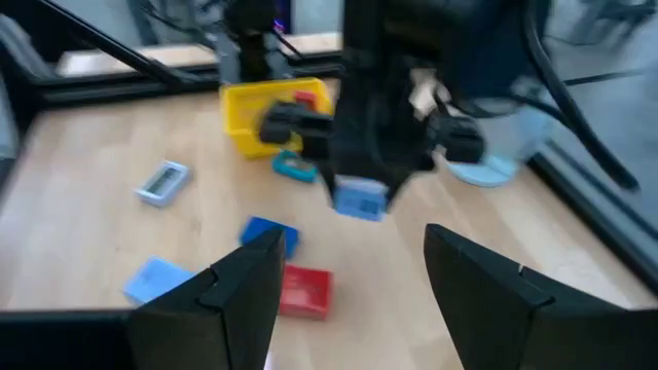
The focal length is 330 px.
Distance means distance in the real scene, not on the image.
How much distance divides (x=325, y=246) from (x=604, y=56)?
3.358 meters

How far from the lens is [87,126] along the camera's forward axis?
20.37 inches

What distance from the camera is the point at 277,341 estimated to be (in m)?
0.320

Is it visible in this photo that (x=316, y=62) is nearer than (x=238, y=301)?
No

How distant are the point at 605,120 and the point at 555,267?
2285mm

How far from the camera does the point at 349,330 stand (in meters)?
0.331

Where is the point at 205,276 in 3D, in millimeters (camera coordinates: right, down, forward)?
(-26, 20, 70)

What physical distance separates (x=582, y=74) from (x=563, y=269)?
2.782 metres

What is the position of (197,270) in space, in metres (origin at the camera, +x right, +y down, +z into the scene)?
(-0.143, 0.095, 0.365)

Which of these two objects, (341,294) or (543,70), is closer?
(543,70)

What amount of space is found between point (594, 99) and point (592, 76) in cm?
33.1

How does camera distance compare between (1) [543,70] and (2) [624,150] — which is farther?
(2) [624,150]

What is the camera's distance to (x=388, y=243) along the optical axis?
40.1 centimetres

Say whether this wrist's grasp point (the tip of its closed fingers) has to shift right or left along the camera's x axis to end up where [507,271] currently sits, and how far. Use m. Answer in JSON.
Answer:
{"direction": "right", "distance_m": 0.028}

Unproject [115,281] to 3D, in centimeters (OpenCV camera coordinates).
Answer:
(-22.6, 10.3, 35.3)

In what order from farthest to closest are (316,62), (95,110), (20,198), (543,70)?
(316,62) → (95,110) → (20,198) → (543,70)

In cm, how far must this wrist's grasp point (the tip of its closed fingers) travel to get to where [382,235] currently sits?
30.7

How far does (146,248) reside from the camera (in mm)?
381

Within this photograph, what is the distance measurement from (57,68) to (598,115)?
269.4cm

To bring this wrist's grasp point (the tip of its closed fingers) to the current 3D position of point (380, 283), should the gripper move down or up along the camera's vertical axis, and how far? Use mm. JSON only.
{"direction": "down", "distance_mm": 90}

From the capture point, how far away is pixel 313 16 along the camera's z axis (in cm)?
296.3

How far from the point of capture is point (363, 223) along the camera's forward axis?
41.8 cm

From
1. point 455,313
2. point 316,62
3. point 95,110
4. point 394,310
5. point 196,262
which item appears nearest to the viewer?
point 455,313

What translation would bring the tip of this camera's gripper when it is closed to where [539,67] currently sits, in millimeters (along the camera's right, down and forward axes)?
(103, -81, 68)

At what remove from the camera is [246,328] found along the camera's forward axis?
0.229 feet

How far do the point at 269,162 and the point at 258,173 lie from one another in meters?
0.024

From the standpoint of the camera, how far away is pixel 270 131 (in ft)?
0.882
